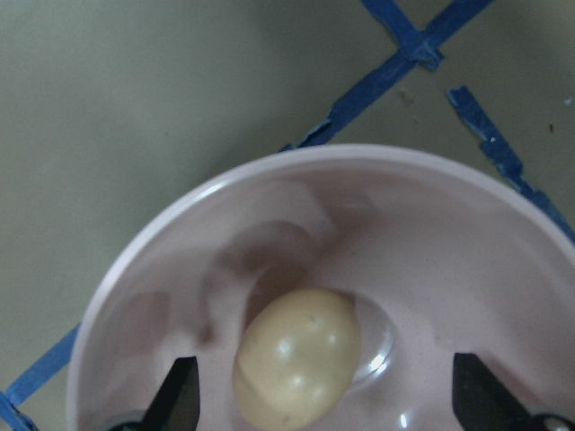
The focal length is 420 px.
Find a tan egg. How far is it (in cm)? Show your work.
Location: (298, 352)
Endpoints: (235, 359), (358, 359)
Size in pixels = 358 - 235 = 123 px
True size ~ 4.5 cm
Depth = focal length * true size / size in pixels = 420 * 4.5 / 123 = 15.4 cm
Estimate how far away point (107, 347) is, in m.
0.129
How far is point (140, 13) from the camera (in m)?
0.160
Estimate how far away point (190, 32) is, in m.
0.161
